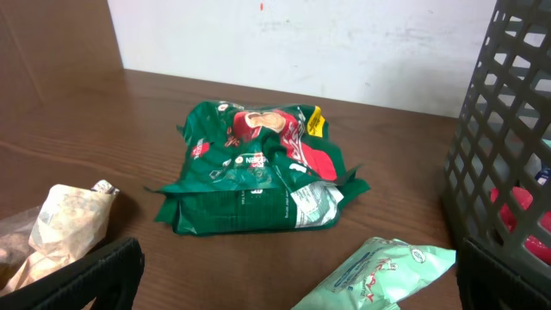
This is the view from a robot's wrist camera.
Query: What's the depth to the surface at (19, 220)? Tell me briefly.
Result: Roughly 29.3 centimetres.
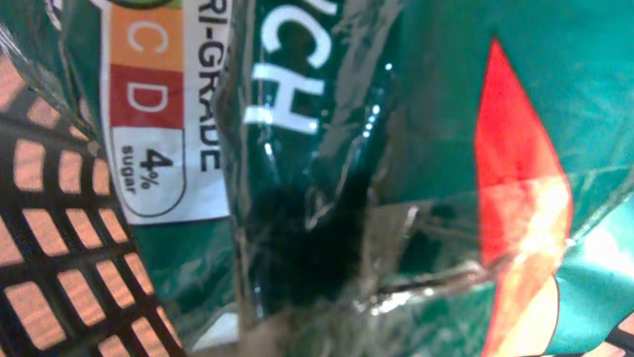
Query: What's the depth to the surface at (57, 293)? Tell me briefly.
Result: Roughly 13.2 centimetres.
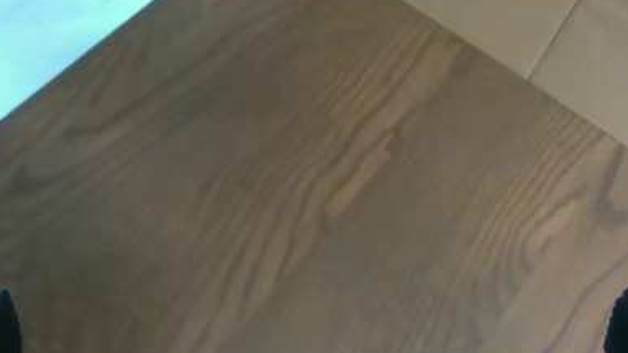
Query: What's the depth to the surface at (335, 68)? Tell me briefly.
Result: Roughly 61.7 centimetres.
